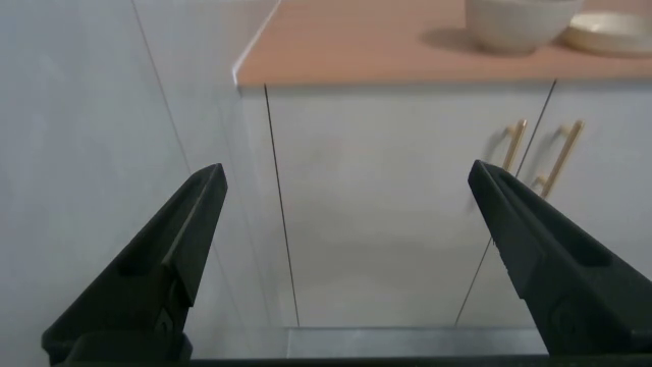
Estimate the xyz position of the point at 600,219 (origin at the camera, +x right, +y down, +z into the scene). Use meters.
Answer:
(0.498, 0.058, 0.589)

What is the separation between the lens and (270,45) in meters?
0.462

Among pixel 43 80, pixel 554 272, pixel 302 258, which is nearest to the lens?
pixel 554 272

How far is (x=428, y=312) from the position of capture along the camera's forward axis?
80.5 cm

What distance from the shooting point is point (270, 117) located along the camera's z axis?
1.455 ft

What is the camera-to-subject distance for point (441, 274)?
69.2cm

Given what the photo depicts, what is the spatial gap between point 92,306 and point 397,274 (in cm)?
67.1

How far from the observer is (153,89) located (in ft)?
0.731

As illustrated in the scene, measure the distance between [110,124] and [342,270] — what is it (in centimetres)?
55.4

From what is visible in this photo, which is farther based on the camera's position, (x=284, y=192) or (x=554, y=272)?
(x=284, y=192)

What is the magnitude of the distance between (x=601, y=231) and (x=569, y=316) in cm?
71.1

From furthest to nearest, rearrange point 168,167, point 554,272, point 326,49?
1. point 326,49
2. point 168,167
3. point 554,272

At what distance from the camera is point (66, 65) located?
6.08 inches

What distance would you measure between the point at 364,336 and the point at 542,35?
77.2 centimetres

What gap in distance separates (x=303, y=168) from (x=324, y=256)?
217 millimetres

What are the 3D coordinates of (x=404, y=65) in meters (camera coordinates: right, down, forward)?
(0.095, -0.147, 0.395)

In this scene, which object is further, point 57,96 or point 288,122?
point 288,122

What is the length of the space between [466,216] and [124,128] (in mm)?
536

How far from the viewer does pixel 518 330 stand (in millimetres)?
883

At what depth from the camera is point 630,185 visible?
1.770 feet

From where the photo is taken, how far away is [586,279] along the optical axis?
7.1cm

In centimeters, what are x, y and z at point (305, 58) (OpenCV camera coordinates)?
(-2.6, -16.1, 41.0)

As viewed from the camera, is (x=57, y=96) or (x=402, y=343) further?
(x=402, y=343)
